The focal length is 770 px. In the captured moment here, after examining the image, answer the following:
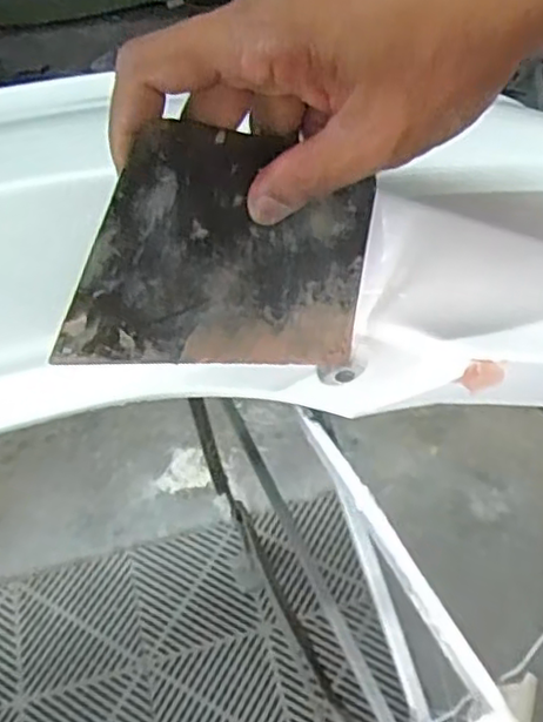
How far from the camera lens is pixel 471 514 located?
1330 mm

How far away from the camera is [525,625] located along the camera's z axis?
4.286ft

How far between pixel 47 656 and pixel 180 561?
24.9cm

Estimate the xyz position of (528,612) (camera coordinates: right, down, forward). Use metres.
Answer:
(0.428, 0.417, 1.311)

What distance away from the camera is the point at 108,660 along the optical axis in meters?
1.240

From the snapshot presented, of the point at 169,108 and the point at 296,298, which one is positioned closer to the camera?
the point at 169,108

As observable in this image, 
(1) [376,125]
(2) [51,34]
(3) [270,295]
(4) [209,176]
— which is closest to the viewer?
(1) [376,125]

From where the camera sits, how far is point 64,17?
229.0 cm

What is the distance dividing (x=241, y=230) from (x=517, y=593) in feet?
3.870

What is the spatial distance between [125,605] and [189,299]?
108.9cm

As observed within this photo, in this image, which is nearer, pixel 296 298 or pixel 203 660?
pixel 296 298

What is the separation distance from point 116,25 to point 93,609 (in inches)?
70.14

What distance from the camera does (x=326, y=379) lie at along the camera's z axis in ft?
1.206

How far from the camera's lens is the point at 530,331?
0.339 metres

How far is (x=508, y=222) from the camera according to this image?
1.156 ft

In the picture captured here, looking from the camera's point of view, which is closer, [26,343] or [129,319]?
[129,319]

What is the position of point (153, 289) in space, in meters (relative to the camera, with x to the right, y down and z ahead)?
(-0.046, -0.028, 0.302)

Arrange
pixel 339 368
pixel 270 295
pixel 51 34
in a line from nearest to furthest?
pixel 270 295 < pixel 339 368 < pixel 51 34

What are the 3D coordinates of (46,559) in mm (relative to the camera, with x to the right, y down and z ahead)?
(-385, 338, 1347)

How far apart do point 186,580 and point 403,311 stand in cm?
105.6

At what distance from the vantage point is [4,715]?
3.955 feet

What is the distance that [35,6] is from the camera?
2262 millimetres
